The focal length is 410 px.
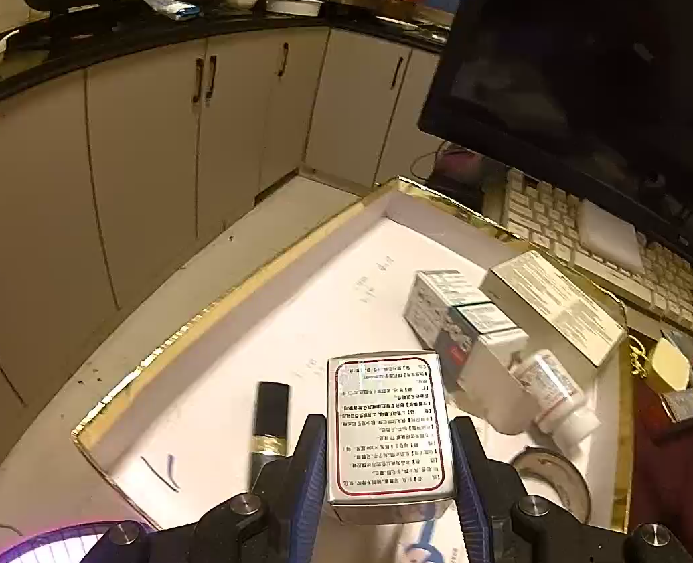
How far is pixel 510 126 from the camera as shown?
1.275 ft

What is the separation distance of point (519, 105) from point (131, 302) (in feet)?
3.47

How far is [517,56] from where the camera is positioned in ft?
1.11

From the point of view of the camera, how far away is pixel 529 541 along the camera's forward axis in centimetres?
5.8

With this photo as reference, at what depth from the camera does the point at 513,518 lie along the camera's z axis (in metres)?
0.06

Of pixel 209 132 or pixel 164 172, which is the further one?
pixel 209 132

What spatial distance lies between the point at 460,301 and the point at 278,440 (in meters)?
0.13

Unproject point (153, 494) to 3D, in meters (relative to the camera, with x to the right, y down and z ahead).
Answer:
(-0.085, 0.087, 0.145)

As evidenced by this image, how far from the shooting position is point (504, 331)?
210mm

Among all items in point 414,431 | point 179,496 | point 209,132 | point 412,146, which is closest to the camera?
point 414,431

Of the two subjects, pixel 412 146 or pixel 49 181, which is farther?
pixel 412 146

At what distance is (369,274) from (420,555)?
19.1 centimetres

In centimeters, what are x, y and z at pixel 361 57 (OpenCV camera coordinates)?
(3.8, -88.3, 145.3)

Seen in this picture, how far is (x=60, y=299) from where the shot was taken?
0.78 m

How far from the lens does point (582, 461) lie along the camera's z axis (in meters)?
0.20

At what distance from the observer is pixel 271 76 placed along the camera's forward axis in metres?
1.25

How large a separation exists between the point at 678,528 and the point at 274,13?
5.046ft

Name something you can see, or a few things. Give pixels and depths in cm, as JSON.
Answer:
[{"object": "round tin", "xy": [553, 480], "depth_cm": 18.5}, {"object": "black lipstick", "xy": [270, 423], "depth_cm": 17.0}, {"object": "gold-edged white tray", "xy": [232, 295], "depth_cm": 19.3}, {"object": "white bottle", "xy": [553, 392], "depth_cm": 20.3}]
